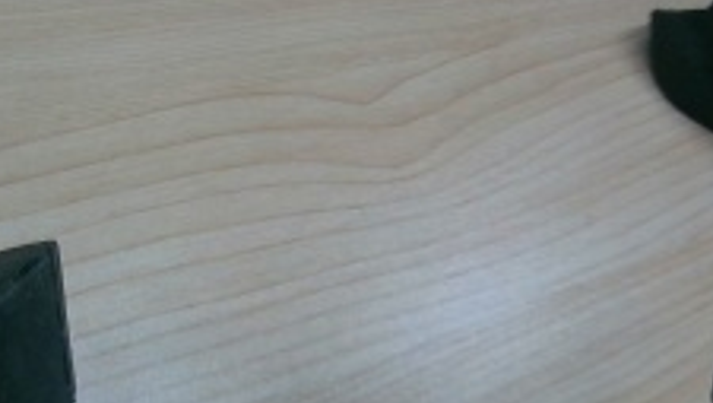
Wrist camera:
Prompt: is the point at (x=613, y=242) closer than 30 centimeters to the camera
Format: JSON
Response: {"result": true}

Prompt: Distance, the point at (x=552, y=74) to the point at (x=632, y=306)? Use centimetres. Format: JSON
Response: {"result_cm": 8.7}

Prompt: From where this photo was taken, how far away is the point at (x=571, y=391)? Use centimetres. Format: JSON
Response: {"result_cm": 14.3}

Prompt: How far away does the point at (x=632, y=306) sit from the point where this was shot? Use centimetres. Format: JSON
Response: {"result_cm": 16.3}

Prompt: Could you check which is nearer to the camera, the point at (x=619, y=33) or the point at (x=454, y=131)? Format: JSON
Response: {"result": "point at (x=454, y=131)"}

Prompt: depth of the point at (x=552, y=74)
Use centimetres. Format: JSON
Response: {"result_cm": 22.1}

